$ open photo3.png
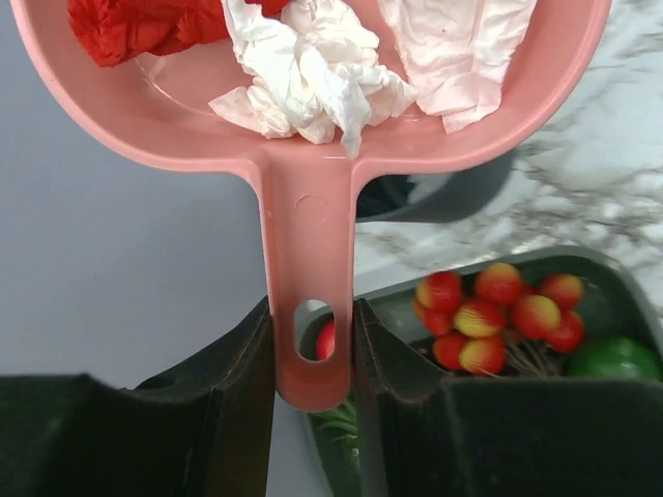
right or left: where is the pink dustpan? left
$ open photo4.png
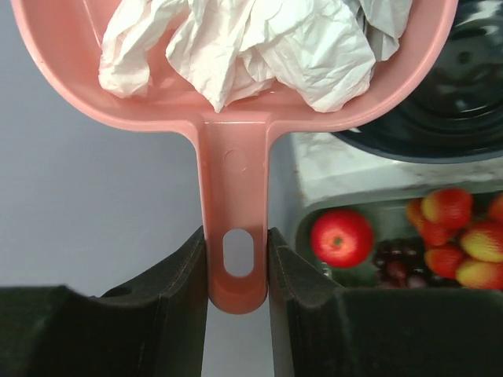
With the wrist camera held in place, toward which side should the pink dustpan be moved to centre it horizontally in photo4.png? right
